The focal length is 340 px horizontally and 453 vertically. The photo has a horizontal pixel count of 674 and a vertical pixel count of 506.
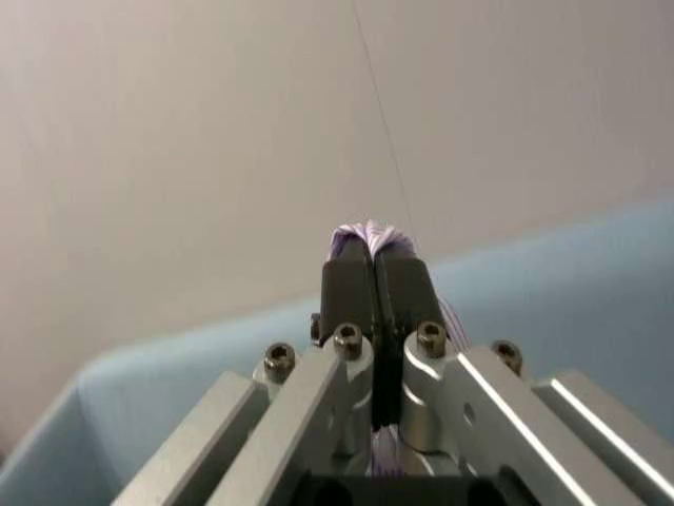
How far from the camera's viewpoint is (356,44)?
509 mm

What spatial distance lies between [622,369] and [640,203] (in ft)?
0.46

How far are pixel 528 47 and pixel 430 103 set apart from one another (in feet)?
0.41

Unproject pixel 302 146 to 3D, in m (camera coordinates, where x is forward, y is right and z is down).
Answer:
(0.587, -0.051, -0.138)

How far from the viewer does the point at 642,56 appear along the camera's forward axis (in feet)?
1.18

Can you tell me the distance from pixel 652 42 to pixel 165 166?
82.4cm

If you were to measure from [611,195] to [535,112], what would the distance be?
112 mm

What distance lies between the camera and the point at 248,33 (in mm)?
594

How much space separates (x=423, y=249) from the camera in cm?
52.1

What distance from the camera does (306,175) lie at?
0.59m

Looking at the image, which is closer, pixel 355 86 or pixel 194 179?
pixel 355 86

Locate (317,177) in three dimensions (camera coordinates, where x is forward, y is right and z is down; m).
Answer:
(0.585, -0.026, -0.097)

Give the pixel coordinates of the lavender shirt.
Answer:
(365, 233)

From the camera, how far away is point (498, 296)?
0.44 metres

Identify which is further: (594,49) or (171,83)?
(171,83)

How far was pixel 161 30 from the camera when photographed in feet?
2.26

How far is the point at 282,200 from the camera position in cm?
63.0

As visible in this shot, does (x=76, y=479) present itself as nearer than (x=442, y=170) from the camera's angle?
No
